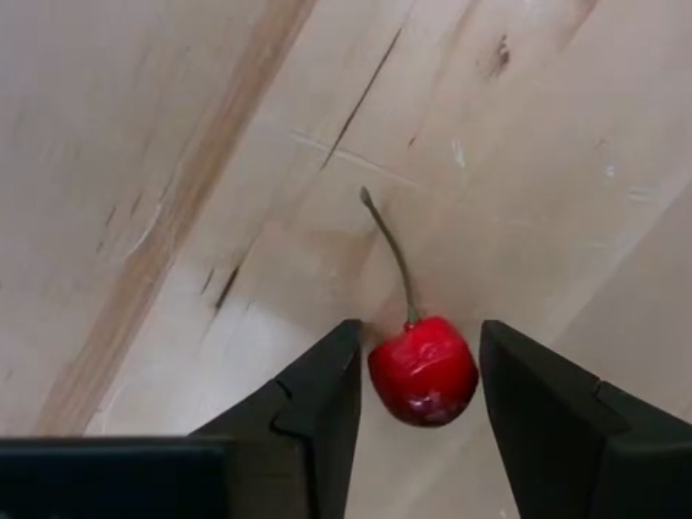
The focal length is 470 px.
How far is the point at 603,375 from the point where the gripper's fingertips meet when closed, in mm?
47

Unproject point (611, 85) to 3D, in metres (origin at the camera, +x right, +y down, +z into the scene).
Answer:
(0.052, -0.034, 0.086)

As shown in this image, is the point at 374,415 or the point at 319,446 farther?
the point at 374,415

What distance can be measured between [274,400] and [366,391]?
47 millimetres

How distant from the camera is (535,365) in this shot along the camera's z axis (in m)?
0.078

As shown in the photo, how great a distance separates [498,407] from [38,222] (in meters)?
0.095

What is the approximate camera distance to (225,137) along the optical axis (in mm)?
87

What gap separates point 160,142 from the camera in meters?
0.087

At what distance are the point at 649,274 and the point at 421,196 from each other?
5.9 cm

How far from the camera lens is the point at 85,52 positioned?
81mm

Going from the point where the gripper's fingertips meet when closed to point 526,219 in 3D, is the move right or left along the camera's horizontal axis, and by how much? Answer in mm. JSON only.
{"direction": "right", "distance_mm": 19}

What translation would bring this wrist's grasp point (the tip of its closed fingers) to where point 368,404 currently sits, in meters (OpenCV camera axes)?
(-0.014, 0.015, 0.004)

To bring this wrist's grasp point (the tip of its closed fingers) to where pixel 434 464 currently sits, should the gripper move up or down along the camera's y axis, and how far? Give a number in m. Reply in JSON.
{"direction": "down", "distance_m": 0.034}

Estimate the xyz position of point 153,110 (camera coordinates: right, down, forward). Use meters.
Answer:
(-0.033, -0.026, 0.085)

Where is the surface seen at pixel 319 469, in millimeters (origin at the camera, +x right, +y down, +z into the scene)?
(-4, 29, 64)

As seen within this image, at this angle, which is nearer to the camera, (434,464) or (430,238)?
(430,238)

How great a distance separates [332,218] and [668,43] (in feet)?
0.239

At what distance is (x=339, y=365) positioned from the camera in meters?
0.080

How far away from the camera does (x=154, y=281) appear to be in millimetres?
97

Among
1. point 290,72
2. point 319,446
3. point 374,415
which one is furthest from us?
point 374,415

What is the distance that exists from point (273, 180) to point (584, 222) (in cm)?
6.6

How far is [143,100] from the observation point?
84 millimetres

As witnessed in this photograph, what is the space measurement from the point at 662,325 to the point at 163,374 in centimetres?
11.8

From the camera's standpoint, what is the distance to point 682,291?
10.5cm

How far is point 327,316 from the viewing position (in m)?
0.102

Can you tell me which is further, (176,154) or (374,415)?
(374,415)

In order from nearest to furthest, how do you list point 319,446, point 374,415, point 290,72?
1. point 319,446
2. point 290,72
3. point 374,415
